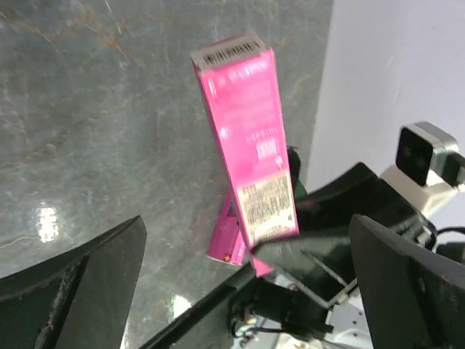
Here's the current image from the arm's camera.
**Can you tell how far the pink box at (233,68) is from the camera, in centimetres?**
17.1 cm.

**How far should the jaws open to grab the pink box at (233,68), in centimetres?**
3.8 cm.

